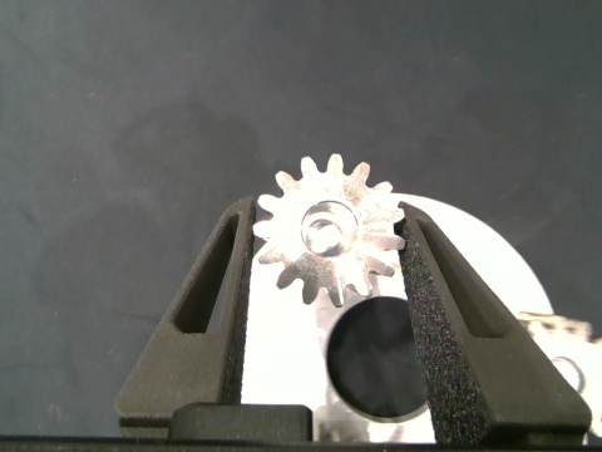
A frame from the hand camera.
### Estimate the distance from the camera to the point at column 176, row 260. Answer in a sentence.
From the lens, the point at column 176, row 260 is about 18.5 centimetres away.

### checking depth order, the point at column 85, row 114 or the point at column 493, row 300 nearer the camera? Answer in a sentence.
Weighing the point at column 85, row 114 against the point at column 493, row 300 for camera distance, the nearer is the point at column 493, row 300.

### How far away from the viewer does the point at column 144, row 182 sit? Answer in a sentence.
The depth of the point at column 144, row 182 is 19.2 centimetres.

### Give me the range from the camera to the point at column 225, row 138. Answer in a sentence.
The z-distance from the camera to the point at column 225, row 138 is 19.2 centimetres.

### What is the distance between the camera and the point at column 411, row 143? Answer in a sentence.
Looking through the camera, the point at column 411, row 143 is about 18.8 centimetres away.

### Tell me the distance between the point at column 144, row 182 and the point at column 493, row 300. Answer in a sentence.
The vector from the point at column 144, row 182 to the point at column 493, row 300 has a length of 16.0 centimetres.

